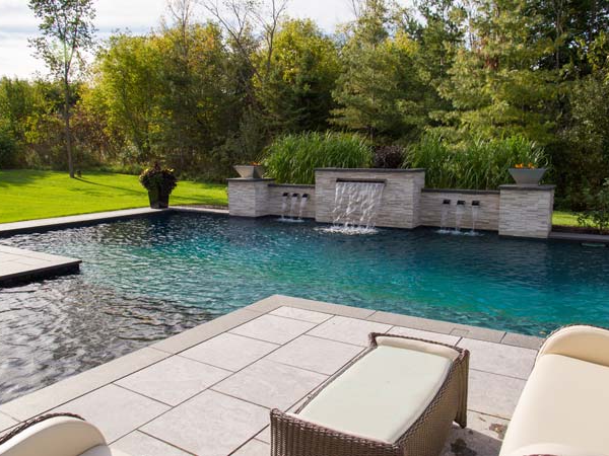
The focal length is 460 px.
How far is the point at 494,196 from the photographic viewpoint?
9.57 meters

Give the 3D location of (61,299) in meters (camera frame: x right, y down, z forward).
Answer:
(-2.81, 0.83, 5.30)

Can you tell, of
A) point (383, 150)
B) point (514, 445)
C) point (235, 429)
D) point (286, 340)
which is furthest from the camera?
point (383, 150)

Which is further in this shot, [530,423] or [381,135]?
[381,135]

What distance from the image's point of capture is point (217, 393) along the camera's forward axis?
2.91m

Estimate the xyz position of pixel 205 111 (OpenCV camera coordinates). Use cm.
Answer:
(-477, -560, 2224)

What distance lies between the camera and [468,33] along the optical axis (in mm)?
17573

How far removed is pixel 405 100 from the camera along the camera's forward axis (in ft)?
56.2

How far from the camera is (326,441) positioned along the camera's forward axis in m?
1.78

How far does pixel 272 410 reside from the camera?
1.94 metres

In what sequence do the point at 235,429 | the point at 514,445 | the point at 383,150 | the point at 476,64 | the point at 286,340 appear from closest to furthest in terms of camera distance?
the point at 514,445
the point at 235,429
the point at 286,340
the point at 383,150
the point at 476,64

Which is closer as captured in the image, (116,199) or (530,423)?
(530,423)

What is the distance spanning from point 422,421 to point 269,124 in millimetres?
19302

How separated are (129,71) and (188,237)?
55.9 ft

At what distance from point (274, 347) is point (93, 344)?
1647 mm

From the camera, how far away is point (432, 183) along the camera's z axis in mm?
10721

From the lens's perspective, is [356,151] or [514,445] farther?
[356,151]

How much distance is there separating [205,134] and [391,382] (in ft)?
69.9

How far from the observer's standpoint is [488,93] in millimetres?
12942

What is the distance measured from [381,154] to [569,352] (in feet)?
28.3

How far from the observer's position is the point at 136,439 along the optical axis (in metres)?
2.43

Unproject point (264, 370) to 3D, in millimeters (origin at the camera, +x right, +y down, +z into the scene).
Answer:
(-281, 999, 3239)

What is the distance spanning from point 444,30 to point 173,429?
18500 mm
